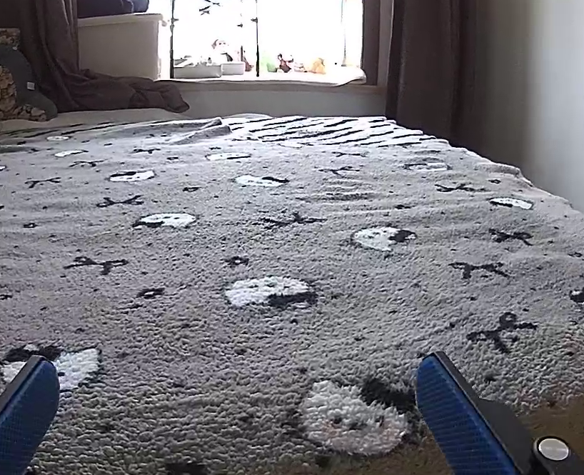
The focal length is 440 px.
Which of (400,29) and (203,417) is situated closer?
(203,417)

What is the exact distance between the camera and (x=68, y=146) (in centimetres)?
108.1

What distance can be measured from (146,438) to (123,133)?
1143 mm

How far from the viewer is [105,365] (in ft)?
1.10

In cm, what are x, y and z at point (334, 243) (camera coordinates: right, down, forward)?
(5.7, 0.7, 58.4)

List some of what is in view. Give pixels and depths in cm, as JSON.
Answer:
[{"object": "bed", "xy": [211, 261], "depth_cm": 52.6}]

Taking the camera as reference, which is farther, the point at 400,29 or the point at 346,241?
the point at 400,29

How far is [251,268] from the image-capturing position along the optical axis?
51.3 centimetres

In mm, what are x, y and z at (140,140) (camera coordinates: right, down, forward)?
(-416, -271, 1145)

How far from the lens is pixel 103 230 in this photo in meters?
0.60

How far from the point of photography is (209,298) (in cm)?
44.4

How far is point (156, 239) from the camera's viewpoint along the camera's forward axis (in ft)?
1.89

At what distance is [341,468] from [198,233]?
1.312 feet

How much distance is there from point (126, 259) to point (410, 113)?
5.555ft

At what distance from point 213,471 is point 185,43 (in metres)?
2.10

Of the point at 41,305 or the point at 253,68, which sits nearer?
the point at 41,305

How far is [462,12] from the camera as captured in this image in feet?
5.85

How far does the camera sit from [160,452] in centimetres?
26.7
